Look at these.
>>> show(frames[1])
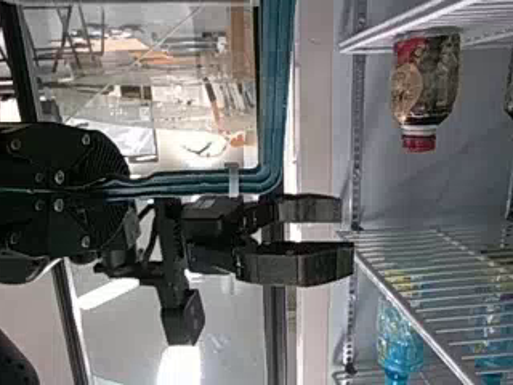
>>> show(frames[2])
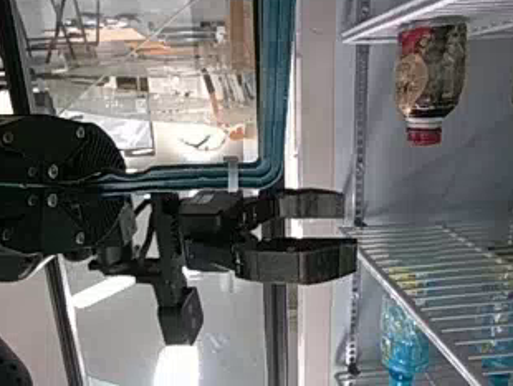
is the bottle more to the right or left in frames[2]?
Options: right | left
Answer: right
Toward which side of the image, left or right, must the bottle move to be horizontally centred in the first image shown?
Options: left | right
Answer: left
